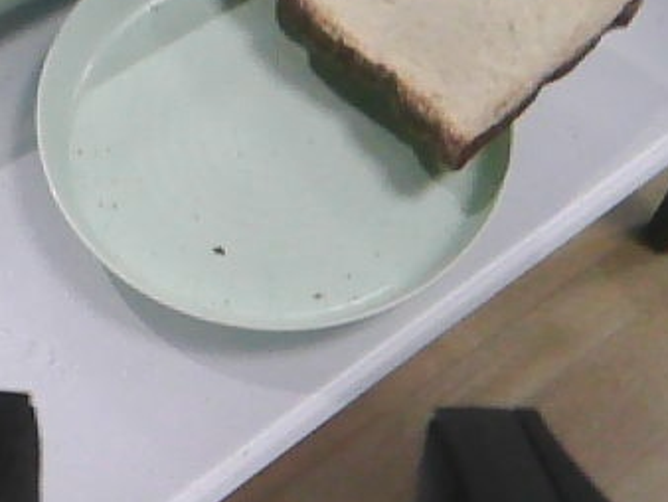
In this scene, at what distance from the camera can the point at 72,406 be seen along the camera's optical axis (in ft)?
1.106

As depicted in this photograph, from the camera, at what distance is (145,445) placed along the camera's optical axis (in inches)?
13.15

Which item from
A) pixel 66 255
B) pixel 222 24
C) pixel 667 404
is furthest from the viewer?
pixel 667 404

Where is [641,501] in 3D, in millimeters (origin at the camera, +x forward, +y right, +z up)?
(1142, 343, -281)

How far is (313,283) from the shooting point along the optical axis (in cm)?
36.0

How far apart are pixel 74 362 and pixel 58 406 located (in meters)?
0.017

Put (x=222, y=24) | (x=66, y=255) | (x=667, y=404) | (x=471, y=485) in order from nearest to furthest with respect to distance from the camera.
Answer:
(x=471, y=485) → (x=66, y=255) → (x=222, y=24) → (x=667, y=404)

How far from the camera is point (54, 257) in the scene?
36.1cm

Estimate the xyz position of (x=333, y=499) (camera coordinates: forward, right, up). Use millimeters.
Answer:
(1126, -2, -286)

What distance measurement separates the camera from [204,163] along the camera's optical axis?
37.9cm

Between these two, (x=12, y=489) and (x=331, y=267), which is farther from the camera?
(x=331, y=267)

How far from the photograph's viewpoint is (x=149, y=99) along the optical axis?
388 mm

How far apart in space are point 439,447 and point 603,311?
117.3 cm

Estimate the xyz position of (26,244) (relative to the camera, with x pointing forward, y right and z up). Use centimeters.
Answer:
(36.2, -11.7, 0.3)

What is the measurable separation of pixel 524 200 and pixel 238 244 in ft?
0.380

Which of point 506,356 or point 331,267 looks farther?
point 506,356

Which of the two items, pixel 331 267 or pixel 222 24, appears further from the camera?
pixel 222 24

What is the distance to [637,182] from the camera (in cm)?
40.4

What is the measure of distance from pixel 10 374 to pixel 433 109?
180 millimetres

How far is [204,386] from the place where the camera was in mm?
345

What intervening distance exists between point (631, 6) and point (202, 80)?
17.1 centimetres

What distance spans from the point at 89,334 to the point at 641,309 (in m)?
1.004

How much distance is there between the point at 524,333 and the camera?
1.215 m
